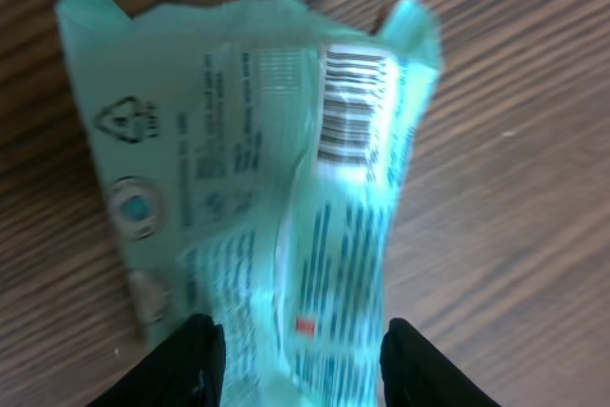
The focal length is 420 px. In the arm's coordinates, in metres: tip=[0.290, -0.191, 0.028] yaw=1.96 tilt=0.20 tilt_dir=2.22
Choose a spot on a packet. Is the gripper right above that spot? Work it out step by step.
Packet: pixel (260, 190)
Spot straight below the gripper: (289, 317)
Error right in the picture ≈ -0.005 m
Error up in the picture ≈ 0.032 m
Picture right, in the arm's axes = (cos(yaw), sin(yaw)) = (cos(1.96), sin(1.96)) = (-0.379, 0.925)
Picture up, in the arm's axes = (-sin(yaw), cos(yaw)) = (-0.925, -0.379)
Move = error right · picture right + error up · picture up = -0.005 · (-0.379, 0.925) + 0.032 · (-0.925, -0.379) = (-0.028, -0.017) m
Goal = tip + move = (0.290, -0.191) + (-0.028, -0.017) = (0.262, -0.208) m
Length of the move = √((-0.028)² + (-0.017)²) = 0.033 m
Lined up (within 0.02 m)? 0.033 ≥ 0.02, so no
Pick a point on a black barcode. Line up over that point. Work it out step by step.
Black barcode: pixel (351, 103)
Spot straight below the gripper: (289, 317)
Error right in the picture ≈ 0.013 m
Error up in the picture ≈ 0.051 m
Picture right, in the arm's axes = (cos(yaw), sin(yaw)) = (cos(1.96), sin(1.96)) = (-0.379, 0.925)
Picture up, in the arm's axes = (-sin(yaw), cos(yaw)) = (-0.925, -0.379)
Move = error right · picture right + error up · picture up = 0.013 · (-0.379, 0.925) + 0.051 · (-0.925, -0.379) = (-0.052, -0.007) m
Goal = tip + move = (0.290, -0.191) + (-0.052, -0.007) = (0.238, -0.198) m
Length of the move = √((-0.052)² + (-0.007)²) = 0.052 m
Lined up already (within 0.02 m)? 0.052 ≥ 0.02, so no
